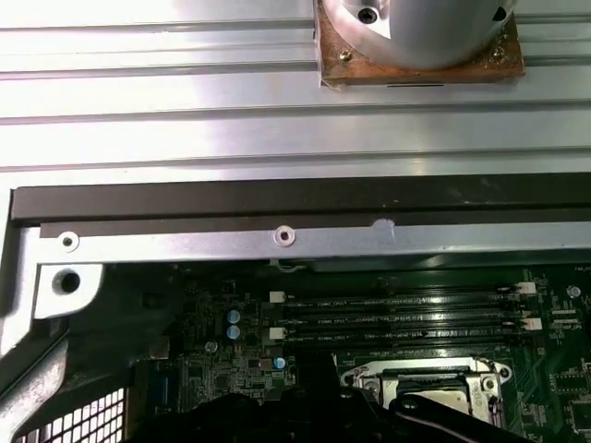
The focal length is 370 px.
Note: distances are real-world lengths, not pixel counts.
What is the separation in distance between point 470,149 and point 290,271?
16.7 centimetres

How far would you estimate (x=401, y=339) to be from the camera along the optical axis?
221mm

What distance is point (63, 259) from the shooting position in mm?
84

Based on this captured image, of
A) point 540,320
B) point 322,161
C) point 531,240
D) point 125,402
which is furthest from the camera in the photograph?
point 322,161

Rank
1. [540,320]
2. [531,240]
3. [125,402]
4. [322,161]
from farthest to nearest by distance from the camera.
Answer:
[322,161] > [540,320] > [125,402] > [531,240]

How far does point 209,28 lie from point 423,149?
19.5cm

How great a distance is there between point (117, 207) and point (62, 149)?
9.13 inches

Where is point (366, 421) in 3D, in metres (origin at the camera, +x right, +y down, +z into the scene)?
(0.019, 0.052, 0.097)

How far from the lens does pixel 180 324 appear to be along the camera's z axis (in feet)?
0.731

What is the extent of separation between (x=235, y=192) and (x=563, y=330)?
0.786ft

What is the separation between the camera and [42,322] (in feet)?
0.283

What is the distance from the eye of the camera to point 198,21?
0.294m

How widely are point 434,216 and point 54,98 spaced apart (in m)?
0.305

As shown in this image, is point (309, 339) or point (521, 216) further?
point (309, 339)

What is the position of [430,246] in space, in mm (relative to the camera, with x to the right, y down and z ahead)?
(32, 5, 84)

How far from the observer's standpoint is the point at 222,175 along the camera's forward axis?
0.266 meters

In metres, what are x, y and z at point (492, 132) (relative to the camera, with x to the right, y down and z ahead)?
(0.152, -0.071, 0.278)

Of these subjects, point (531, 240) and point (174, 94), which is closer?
point (531, 240)

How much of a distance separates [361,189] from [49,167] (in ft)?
0.881

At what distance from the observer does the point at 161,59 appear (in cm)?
28.6

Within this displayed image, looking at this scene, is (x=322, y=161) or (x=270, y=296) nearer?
(x=270, y=296)

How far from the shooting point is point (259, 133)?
274mm

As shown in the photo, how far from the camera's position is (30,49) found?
28.7 cm
